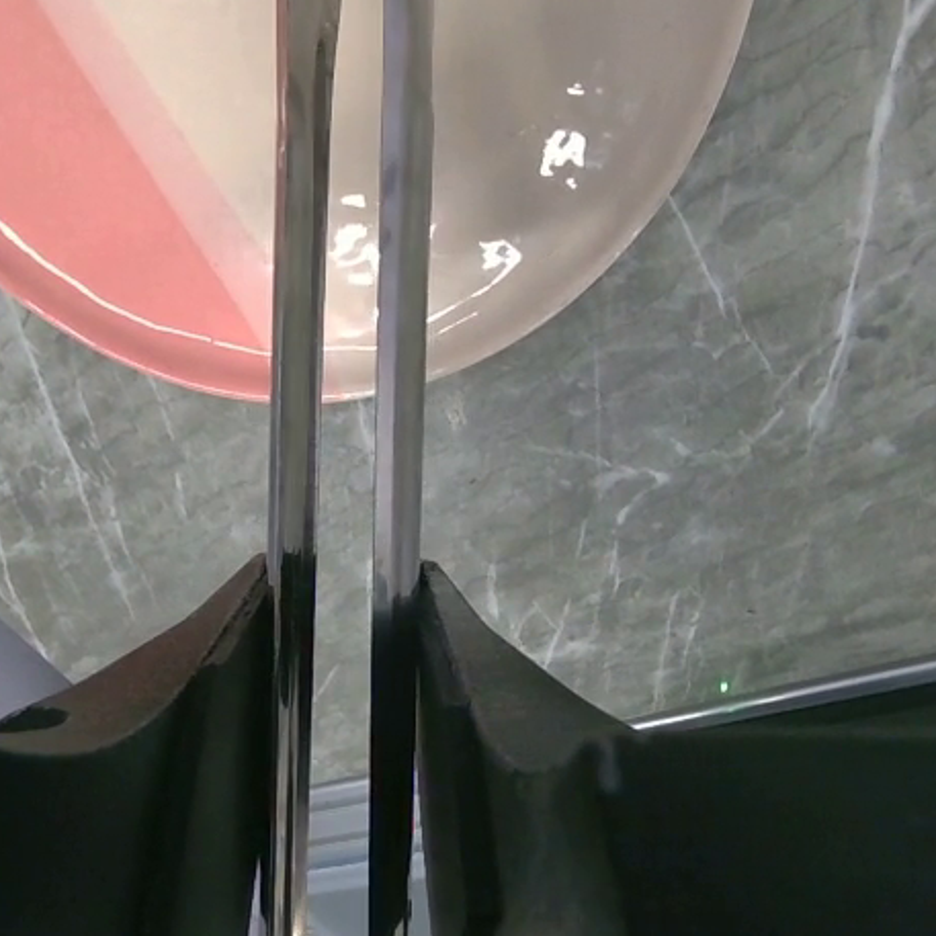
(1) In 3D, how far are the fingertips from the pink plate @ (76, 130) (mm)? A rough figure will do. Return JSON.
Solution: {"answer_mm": 131}
